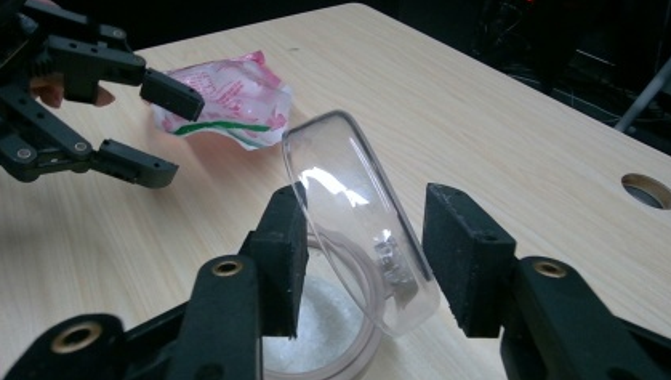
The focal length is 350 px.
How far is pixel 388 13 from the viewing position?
4.834 ft

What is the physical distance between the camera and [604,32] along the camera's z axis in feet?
5.566

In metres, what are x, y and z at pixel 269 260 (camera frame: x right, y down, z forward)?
(-0.014, 0.015, 0.072)

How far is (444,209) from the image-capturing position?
0.293ft

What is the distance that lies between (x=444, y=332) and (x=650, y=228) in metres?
0.235

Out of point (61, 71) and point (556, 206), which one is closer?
point (61, 71)

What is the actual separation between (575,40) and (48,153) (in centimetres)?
165.9

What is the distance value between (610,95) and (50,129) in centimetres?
214.7

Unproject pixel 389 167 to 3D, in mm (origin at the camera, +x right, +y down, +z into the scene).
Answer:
(54, -22, 347)

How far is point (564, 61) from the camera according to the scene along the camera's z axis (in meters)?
1.375

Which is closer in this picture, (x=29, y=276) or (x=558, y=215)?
(x=29, y=276)

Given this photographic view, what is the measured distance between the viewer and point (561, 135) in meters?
0.406

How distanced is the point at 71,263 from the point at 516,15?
2.022m

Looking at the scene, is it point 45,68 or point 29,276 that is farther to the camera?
point 29,276

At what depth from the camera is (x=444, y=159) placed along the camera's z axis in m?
0.360

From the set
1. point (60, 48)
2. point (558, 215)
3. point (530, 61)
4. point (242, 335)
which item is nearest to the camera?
point (242, 335)

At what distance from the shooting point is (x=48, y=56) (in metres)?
0.200

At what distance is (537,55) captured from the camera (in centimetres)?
161.5

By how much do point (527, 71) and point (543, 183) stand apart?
166.0cm

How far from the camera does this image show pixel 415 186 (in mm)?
331

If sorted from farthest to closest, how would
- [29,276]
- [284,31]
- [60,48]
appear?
[284,31] → [29,276] → [60,48]

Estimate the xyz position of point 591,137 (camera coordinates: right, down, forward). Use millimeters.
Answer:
(302, -62, 407)

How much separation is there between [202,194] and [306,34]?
1.148 feet
